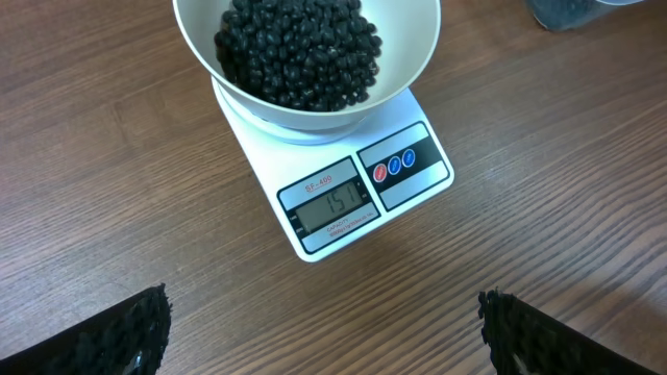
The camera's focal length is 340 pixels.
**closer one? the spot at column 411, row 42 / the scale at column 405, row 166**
The spot at column 411, row 42.

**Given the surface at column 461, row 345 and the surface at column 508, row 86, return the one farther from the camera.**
The surface at column 508, row 86.

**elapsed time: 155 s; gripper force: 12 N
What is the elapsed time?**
155 s

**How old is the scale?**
I can't tell the scale's age from the photo.

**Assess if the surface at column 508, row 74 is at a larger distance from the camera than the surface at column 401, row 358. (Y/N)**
Y.

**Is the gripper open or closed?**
Open

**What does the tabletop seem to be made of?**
Wood, or something wood-look

